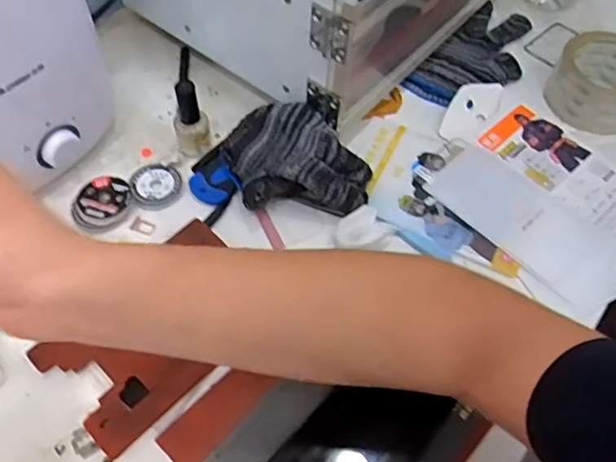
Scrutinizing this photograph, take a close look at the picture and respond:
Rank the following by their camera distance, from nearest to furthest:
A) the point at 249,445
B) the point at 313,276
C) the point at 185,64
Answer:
the point at 313,276 → the point at 249,445 → the point at 185,64

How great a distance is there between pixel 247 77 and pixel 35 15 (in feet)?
0.687

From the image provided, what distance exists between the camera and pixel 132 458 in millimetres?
403

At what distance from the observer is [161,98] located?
59.2cm

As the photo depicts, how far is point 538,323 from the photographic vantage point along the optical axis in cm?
32.6

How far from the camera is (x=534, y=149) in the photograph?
0.557 metres

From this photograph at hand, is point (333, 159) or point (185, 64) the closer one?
point (333, 159)

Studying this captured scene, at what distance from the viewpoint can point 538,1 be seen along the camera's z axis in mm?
704

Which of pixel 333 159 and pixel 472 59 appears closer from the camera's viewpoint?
pixel 333 159

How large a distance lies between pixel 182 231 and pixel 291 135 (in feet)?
0.415

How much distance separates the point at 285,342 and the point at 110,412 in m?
0.186

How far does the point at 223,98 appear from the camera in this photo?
595 millimetres

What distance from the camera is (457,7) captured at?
648 millimetres

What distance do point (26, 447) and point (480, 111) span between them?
503 millimetres

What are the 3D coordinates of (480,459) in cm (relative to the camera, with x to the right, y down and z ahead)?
(11.4, 15.1, 37.8)

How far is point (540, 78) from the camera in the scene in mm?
619

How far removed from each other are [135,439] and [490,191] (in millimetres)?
365

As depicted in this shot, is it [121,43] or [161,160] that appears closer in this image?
[161,160]

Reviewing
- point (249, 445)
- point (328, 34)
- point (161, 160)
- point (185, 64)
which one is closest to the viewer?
point (249, 445)

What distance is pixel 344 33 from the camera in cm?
43.6

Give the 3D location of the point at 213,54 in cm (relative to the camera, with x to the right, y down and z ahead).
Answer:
(-9.5, -17.9, 57.8)

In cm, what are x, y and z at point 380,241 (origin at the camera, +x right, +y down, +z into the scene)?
(6.2, 0.9, 48.7)

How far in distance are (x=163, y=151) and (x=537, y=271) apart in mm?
360
